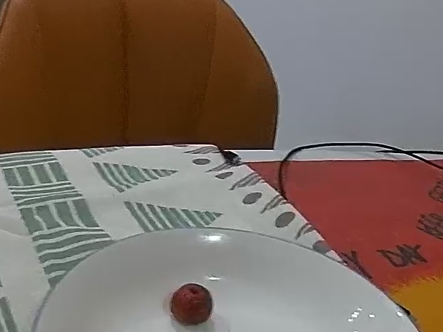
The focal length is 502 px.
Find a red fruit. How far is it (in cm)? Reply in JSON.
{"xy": [191, 304], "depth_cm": 28.6}
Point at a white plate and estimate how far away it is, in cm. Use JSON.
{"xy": [277, 272], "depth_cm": 31.5}
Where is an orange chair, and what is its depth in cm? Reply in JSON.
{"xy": [129, 64], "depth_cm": 74.1}
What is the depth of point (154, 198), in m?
0.418
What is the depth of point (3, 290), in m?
0.292
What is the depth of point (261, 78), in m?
0.784
